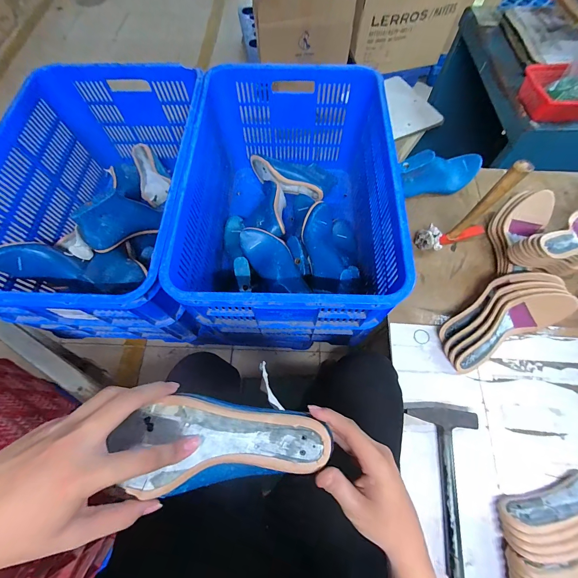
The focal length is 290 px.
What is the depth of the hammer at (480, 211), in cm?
56.3
